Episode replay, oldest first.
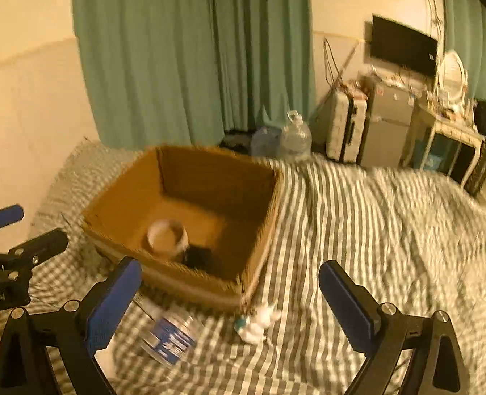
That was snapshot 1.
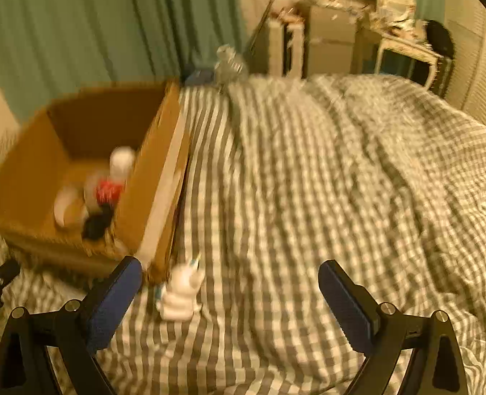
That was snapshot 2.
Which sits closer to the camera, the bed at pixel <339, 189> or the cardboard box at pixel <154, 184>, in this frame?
The cardboard box
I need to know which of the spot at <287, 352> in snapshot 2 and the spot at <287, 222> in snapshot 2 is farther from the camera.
The spot at <287, 222> in snapshot 2
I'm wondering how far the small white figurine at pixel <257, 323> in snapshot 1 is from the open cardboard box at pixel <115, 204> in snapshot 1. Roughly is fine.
0.32 m
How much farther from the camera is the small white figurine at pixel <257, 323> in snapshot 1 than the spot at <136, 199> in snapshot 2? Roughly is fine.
0.12 m
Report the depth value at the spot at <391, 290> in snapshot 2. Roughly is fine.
0.22 m
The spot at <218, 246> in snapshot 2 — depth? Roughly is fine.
0.26 m
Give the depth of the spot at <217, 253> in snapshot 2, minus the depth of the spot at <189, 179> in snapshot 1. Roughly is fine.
-0.21 m
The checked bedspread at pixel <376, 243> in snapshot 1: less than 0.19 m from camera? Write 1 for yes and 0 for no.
0
